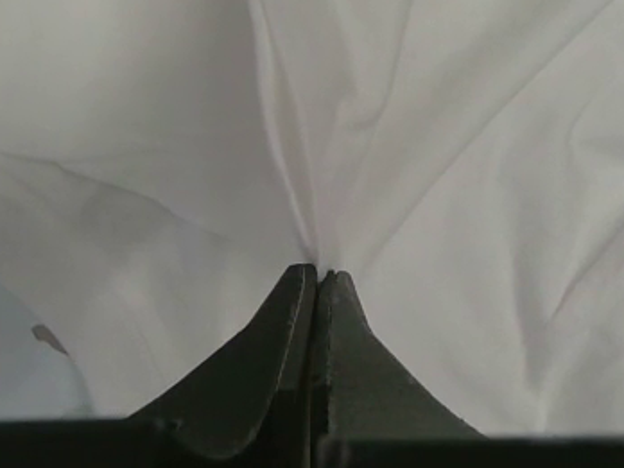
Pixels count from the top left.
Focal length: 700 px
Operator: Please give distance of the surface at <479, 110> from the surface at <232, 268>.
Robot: 3.7 in.
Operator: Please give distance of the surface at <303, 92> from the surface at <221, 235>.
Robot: 2.1 in.
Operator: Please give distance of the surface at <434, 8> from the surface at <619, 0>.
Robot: 2.8 in.
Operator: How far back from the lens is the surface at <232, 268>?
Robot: 8.8 in.
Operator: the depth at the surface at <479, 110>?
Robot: 8.7 in.
